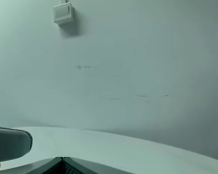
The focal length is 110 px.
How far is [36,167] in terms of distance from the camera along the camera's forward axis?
2.39 inches

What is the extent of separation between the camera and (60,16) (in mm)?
445

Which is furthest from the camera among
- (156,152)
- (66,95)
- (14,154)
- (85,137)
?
(66,95)

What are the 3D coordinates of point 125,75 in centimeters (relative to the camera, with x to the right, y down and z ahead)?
(7.2, -4.7, 50.8)

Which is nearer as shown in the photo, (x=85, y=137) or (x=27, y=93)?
(x=85, y=137)

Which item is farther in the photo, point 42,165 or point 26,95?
point 26,95

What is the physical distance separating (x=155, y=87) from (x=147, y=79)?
0.046m

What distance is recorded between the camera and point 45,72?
509 millimetres

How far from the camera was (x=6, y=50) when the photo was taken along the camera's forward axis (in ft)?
1.627

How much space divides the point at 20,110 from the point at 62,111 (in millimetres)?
308

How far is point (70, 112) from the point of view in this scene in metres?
0.526

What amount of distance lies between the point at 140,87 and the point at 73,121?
357mm

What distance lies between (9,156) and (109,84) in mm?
469

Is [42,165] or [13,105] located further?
[13,105]

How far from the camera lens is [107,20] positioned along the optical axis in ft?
1.596

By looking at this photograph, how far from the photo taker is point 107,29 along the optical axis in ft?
1.610

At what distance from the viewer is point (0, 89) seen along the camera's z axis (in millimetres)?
521

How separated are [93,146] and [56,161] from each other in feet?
1.114

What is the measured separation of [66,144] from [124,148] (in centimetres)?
21.7

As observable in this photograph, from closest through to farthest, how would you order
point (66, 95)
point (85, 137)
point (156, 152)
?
point (156, 152), point (85, 137), point (66, 95)

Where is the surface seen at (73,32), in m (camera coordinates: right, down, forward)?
(-0.147, -0.258, 0.492)

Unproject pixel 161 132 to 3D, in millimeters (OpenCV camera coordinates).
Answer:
(260, 206, 529)

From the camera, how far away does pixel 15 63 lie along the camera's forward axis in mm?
504
